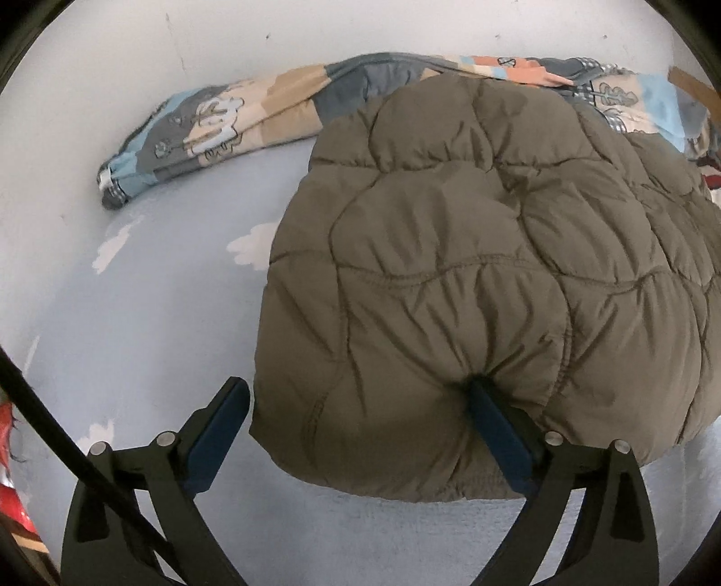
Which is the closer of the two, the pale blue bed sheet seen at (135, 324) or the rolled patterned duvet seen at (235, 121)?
That would be the pale blue bed sheet.

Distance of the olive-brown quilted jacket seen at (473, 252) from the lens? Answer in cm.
Maybe 10.7 cm.

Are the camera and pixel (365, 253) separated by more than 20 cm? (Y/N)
N.

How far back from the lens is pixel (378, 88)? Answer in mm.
Around 367 mm.

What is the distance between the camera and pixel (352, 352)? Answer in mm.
Approximately 108 mm.

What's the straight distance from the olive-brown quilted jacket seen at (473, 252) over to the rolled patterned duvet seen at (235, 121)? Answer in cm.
approx 50.7 cm

